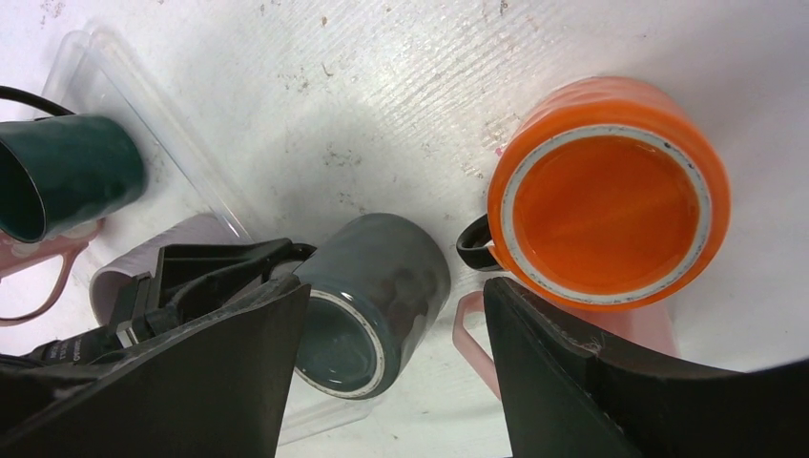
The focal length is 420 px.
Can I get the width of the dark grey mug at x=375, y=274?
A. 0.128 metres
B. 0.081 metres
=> B.
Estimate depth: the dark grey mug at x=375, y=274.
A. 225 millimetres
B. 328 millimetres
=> A.
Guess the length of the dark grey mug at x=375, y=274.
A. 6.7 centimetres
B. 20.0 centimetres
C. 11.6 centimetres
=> C.
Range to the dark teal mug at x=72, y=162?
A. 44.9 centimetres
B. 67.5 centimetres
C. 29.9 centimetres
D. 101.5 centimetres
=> C.
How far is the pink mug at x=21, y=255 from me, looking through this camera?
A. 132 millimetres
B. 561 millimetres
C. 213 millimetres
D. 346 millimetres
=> D.
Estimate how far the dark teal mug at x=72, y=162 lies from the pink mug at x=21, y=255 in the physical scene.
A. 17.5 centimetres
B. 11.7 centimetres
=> B.
